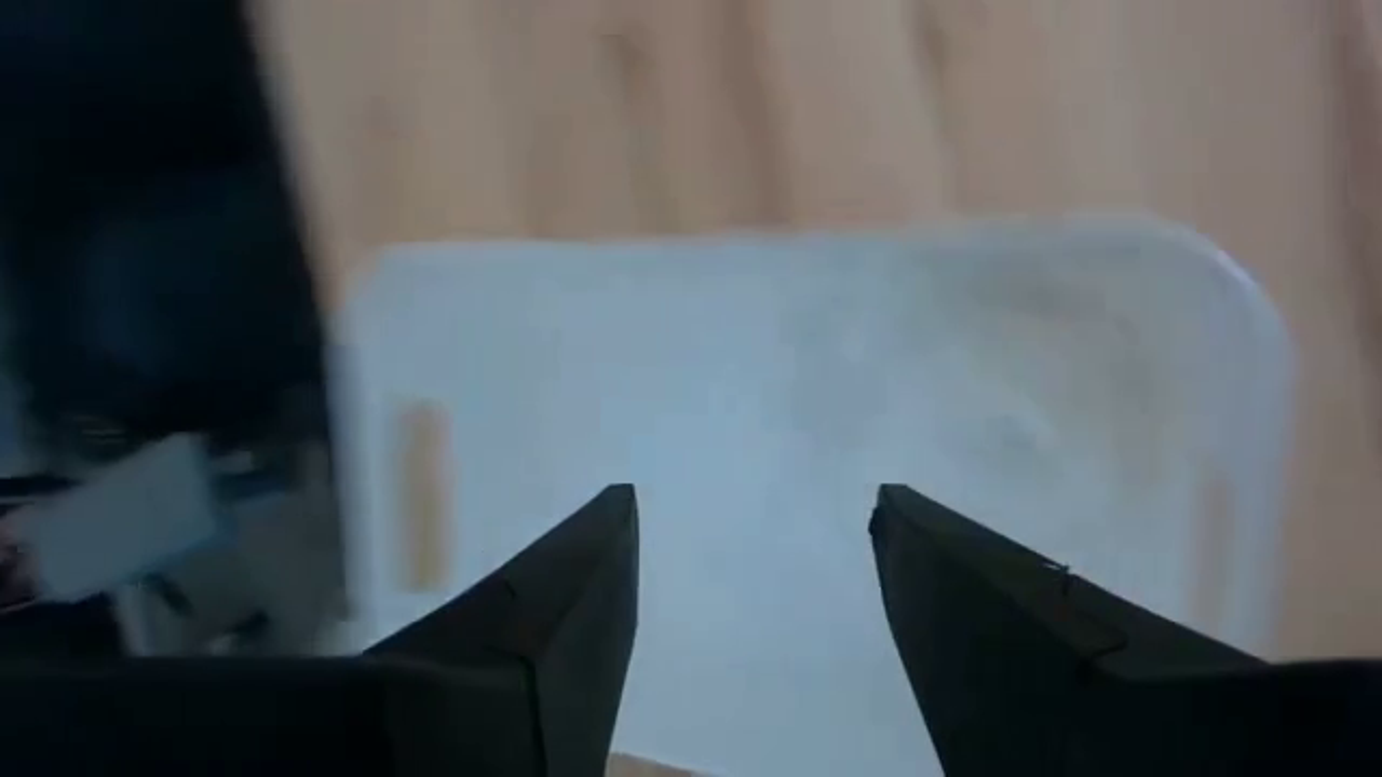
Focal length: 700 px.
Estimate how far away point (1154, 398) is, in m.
0.180
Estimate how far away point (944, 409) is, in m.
0.200
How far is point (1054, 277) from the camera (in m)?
0.185
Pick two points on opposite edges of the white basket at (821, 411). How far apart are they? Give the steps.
Real size ≈ 32.6 cm
Edges: (348, 522), (1286, 487)
Size in the image = √((1286 − 348)² + (522 − 487)²) = 939 px
